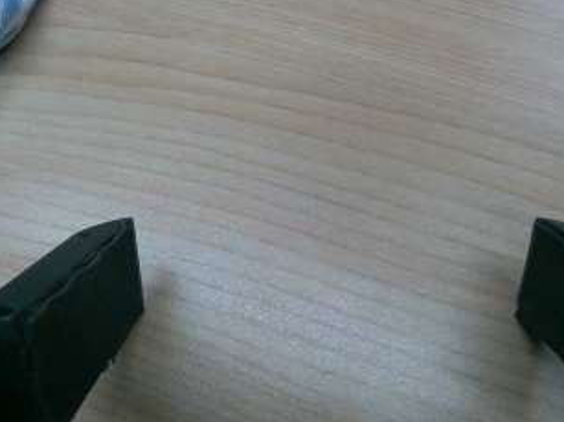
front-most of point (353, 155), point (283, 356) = point (283, 356)
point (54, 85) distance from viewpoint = 130 millimeters
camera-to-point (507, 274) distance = 98 millimeters
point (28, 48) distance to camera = 138 millimeters
